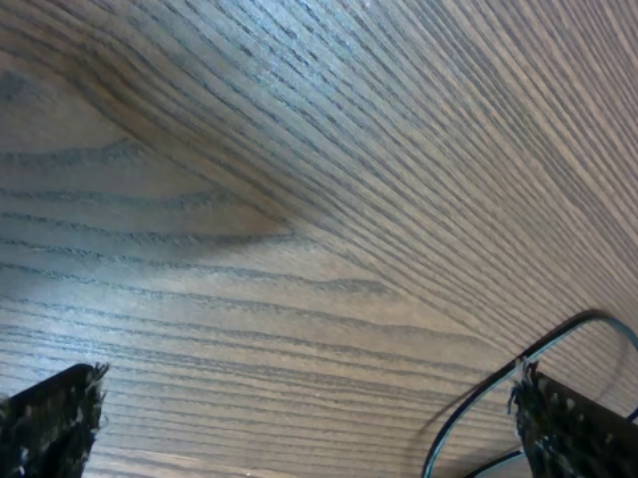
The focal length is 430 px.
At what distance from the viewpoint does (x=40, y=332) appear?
14.4cm

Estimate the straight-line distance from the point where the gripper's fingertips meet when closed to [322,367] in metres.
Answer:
0.11

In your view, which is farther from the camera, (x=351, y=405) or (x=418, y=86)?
(x=351, y=405)

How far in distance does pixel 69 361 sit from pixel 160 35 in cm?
11.6

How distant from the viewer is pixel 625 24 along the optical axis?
17.2 centimetres

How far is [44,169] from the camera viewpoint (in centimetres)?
12.2

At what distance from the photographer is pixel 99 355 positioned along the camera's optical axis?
15.6cm

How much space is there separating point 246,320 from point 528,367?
19.3 cm

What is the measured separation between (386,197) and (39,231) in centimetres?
11.9

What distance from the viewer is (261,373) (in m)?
0.19

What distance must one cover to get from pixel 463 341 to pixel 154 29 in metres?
0.20

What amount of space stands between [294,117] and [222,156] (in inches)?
1.04

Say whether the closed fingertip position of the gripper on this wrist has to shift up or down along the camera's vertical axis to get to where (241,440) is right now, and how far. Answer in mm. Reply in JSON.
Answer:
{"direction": "down", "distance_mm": 63}

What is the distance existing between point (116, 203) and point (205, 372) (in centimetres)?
8.2

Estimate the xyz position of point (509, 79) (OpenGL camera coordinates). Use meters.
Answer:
(0.073, 0.061, -0.164)

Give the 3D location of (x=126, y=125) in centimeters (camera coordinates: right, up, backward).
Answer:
(-5.6, 3.3, -12.4)

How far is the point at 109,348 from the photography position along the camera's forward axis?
156mm

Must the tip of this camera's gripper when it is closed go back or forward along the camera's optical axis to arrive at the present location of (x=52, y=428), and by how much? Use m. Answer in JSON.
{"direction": "back", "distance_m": 0.017}

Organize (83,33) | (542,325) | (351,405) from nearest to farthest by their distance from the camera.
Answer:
(83,33)
(351,405)
(542,325)

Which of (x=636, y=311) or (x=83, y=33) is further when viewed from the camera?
(x=636, y=311)

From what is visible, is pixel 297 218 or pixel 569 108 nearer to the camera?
pixel 297 218

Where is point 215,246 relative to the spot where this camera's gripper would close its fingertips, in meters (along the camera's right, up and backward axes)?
(-0.034, 0.031, -0.057)

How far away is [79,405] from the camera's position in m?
0.09

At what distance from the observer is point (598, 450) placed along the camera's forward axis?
0.07 m

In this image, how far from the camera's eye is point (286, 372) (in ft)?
0.64

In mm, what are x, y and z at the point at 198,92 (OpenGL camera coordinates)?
(-36, 43, -127)

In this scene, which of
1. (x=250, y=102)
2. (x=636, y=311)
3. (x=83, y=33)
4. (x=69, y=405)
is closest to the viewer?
(x=69, y=405)
